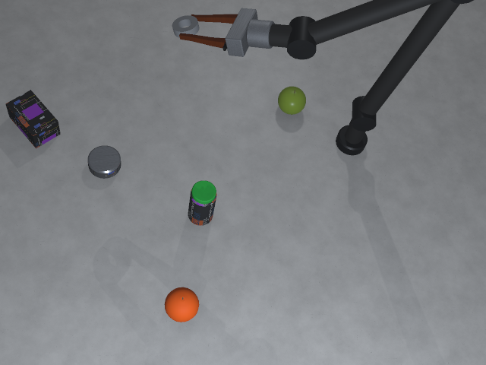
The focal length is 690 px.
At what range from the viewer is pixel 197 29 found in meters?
1.609

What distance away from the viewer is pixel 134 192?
180.3 cm

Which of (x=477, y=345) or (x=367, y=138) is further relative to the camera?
(x=367, y=138)

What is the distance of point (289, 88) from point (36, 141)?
702 millimetres

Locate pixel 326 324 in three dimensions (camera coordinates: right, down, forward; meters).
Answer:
(0.205, 0.346, 1.691)

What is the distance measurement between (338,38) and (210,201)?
2.575 ft

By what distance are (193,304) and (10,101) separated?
0.733m

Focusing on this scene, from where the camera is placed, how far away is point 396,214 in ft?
6.131

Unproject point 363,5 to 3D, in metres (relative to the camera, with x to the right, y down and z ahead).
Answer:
(0.255, -0.374, 1.465)

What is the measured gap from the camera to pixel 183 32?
1.595 metres

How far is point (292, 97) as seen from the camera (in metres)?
1.928

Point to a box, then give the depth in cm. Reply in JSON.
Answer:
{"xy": [33, 119], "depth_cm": 180.0}

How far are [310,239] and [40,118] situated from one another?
30.42 inches

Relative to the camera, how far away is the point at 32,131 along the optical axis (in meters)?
1.780

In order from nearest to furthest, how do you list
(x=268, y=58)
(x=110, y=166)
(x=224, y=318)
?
(x=224, y=318) → (x=110, y=166) → (x=268, y=58)

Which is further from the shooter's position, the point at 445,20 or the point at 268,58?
the point at 268,58

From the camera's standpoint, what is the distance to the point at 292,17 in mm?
2175

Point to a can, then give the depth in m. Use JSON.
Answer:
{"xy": [104, 162], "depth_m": 1.795}

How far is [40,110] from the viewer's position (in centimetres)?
181.5
